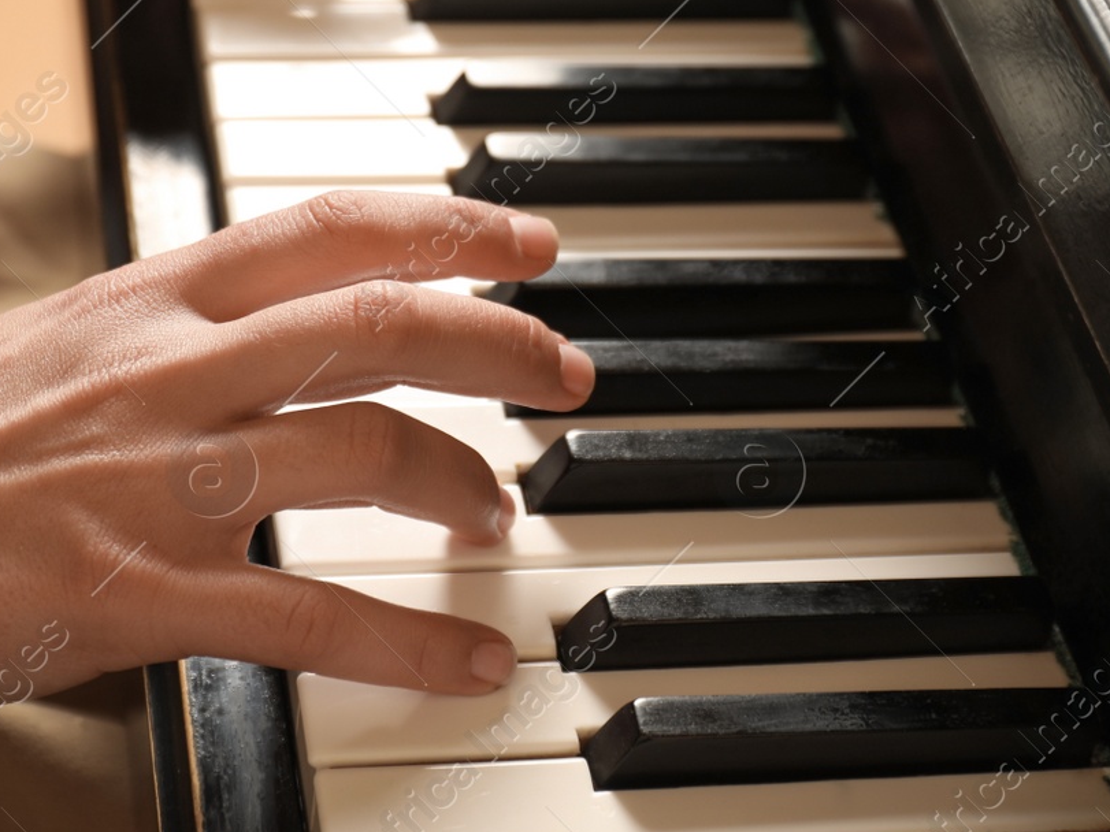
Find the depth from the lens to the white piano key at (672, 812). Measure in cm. 40.9cm
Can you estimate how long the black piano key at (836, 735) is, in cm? 9.5cm
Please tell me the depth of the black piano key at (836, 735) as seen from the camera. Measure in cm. 41.2cm
